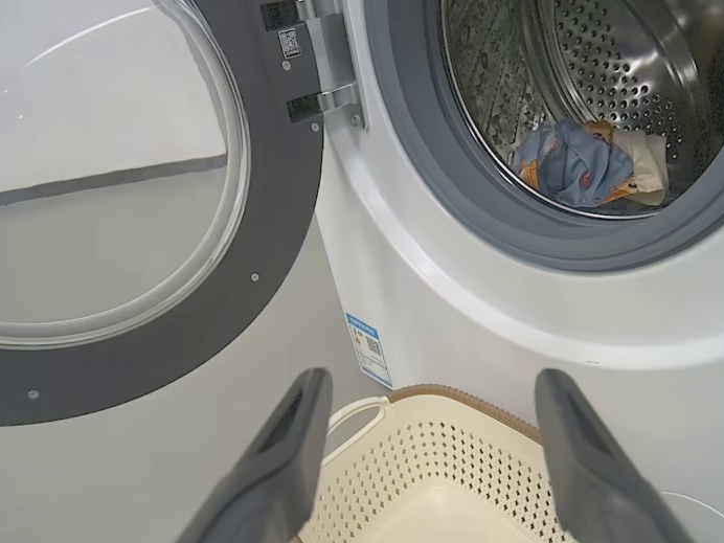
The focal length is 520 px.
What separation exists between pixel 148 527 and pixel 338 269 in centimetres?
38.1

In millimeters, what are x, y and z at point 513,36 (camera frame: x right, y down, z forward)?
(179, -280, 605)

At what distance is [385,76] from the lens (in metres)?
0.43

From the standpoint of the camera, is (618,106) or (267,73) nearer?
(267,73)

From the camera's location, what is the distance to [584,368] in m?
0.39

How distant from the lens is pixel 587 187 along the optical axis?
19.21 inches

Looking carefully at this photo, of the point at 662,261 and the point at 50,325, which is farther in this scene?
the point at 50,325

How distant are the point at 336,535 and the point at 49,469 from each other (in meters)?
0.47

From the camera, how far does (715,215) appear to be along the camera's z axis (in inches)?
10.85

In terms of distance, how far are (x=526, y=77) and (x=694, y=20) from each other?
18.6cm

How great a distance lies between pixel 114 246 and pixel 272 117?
0.16 metres

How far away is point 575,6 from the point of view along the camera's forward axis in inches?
23.07

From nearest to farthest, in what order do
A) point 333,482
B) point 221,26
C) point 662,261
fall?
point 662,261 → point 221,26 → point 333,482

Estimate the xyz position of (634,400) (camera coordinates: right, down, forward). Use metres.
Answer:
(0.205, 0.097, 0.365)

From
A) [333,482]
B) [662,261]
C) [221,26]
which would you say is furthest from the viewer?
[333,482]

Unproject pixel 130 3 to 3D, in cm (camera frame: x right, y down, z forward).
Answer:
(-15.4, -17.8, 36.1)

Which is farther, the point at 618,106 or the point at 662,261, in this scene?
the point at 618,106

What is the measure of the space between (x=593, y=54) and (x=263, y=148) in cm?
41.4

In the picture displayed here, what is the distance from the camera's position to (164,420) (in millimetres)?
759

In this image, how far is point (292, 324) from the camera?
0.91 m

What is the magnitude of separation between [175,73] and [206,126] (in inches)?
1.68

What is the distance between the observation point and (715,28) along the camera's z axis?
504mm

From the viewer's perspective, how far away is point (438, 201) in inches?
18.13
